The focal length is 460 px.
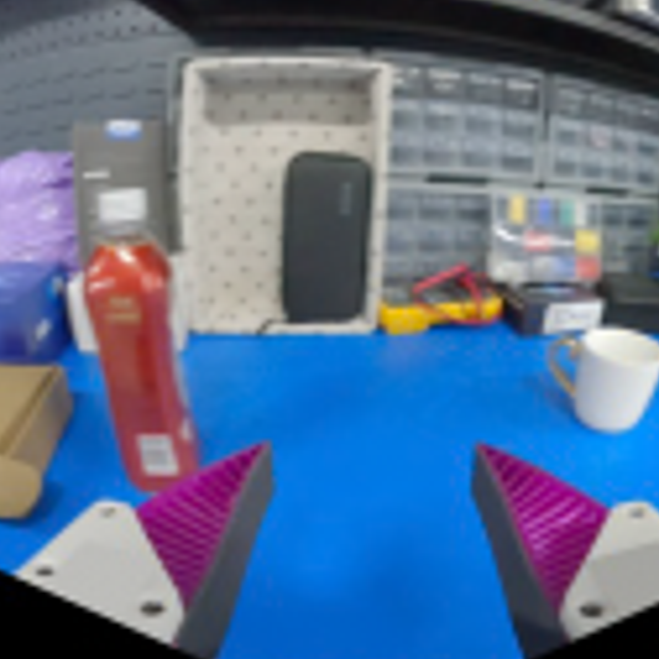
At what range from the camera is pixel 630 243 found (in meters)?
0.693

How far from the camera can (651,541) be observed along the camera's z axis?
7.2cm

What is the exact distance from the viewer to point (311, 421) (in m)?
0.431

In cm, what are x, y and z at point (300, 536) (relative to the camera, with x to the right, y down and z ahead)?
(-2.2, 14.6, 29.7)

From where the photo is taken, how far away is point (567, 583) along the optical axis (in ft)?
0.233

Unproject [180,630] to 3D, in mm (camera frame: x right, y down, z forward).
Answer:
(-27, 54, 64)

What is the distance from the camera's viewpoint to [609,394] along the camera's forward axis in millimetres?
356

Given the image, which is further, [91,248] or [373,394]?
[91,248]

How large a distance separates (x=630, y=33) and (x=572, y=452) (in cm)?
53.1

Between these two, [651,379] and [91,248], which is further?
[91,248]

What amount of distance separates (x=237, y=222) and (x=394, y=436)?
1.216ft

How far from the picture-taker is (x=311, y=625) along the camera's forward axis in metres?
0.227

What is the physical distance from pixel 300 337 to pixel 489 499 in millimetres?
491

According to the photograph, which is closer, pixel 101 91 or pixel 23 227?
pixel 23 227

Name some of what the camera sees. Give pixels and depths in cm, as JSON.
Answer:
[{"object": "dark upright panel", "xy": [326, 237], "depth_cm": 56.2}, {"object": "blue table", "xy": [384, 447], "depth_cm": 39.2}, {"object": "red bottle", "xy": [138, 358], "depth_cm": 27.5}, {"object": "purple bag", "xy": [23, 206], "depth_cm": 52.6}, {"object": "white cup", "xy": [619, 373], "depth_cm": 34.2}]

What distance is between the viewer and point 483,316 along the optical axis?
0.616 m

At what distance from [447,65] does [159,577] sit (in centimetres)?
67.0

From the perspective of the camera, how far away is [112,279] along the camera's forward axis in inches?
9.87
